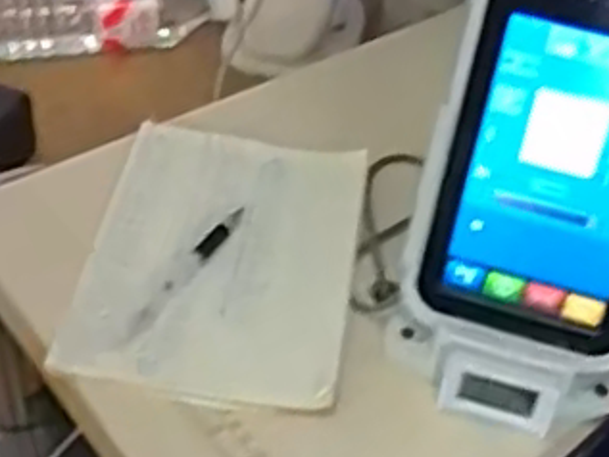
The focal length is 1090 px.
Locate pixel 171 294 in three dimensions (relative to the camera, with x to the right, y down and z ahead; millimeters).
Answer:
(-77, 39, 636)

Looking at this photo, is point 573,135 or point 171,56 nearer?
point 573,135

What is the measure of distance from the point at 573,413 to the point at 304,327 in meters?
0.158

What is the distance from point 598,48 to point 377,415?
221 mm

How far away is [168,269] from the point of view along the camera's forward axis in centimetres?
65.0

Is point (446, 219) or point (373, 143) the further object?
point (373, 143)

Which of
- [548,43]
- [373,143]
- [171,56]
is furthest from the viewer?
[171,56]

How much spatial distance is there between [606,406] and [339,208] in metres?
0.207

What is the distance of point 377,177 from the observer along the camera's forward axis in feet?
2.470

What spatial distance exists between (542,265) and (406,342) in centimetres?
9.1

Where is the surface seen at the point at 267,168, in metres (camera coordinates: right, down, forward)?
(-0.025, -0.041, 0.738)

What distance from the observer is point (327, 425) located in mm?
581

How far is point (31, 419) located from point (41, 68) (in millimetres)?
295

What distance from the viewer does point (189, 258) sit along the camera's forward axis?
0.661m

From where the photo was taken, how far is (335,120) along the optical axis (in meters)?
0.819

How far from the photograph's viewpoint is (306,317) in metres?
0.642

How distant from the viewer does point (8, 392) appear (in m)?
0.875

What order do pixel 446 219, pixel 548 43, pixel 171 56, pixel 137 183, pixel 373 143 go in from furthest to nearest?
pixel 171 56
pixel 373 143
pixel 137 183
pixel 446 219
pixel 548 43

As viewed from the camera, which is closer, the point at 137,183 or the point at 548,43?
the point at 548,43

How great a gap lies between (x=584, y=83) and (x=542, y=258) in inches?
3.81

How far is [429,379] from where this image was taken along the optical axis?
23.80 inches

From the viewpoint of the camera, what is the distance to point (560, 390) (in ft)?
1.921

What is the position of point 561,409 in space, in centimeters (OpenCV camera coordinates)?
(13.9, 9.8, 59.2)
